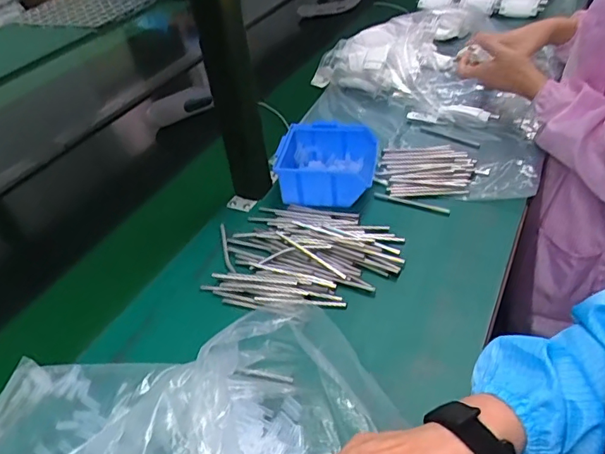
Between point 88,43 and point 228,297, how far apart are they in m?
1.32

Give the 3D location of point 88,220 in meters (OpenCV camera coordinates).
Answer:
(-0.610, -0.017, 1.396)

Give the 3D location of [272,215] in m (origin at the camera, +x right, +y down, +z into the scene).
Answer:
(-0.042, -0.017, 0.692)

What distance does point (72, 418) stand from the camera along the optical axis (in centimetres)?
48.0

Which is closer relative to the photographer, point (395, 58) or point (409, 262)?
point (409, 262)

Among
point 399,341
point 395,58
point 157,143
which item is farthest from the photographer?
point 157,143

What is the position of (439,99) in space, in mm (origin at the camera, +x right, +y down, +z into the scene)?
(245, -228, 878)

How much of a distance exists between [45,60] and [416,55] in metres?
1.30

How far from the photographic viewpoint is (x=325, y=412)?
0.46 meters

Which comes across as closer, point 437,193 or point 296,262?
point 296,262

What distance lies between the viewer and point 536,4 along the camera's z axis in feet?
4.15

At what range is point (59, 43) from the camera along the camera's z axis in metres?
1.56

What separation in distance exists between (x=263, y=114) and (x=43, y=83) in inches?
45.34

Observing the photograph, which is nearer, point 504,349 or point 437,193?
point 504,349

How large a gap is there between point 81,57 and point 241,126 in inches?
47.17

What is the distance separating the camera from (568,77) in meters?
0.73

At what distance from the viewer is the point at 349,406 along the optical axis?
447mm

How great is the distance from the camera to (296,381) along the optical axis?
0.49m

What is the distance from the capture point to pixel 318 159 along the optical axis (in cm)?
76.7

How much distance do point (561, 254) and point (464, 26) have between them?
59.0 cm

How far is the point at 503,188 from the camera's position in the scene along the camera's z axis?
684mm

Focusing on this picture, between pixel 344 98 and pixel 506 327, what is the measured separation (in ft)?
1.77

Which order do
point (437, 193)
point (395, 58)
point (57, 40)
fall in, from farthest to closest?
point (57, 40) → point (395, 58) → point (437, 193)
